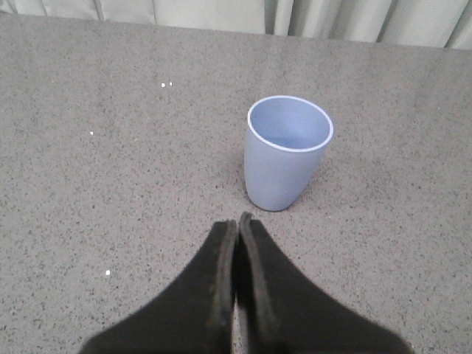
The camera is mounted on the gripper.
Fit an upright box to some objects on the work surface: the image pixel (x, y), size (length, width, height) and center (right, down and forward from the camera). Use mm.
1. light blue cup: [287, 137]; [77, 75, 105]; [43, -16, 362] mm

